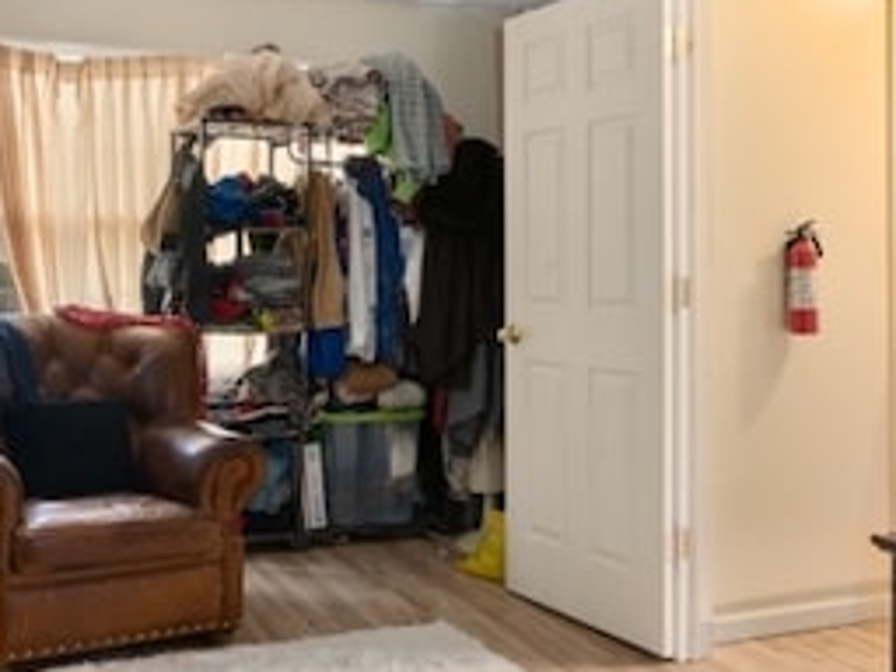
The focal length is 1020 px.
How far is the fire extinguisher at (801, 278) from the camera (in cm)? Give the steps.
Edges: (804, 220), (804, 336)
True size: about 37.3 cm
Apparent size = 336 - 220 = 116 px
Depth = focal length * true size / apparent size = 1020 * 37.3 / 116 = 328.0 cm
